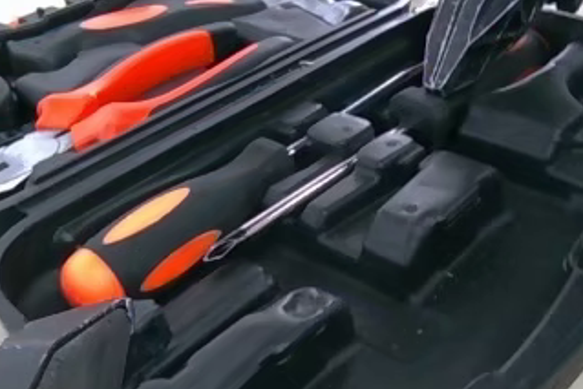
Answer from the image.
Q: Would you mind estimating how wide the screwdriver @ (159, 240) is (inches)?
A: Around 0.9 in across.
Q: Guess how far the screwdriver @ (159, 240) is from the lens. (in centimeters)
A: About 20.1 cm from the camera.
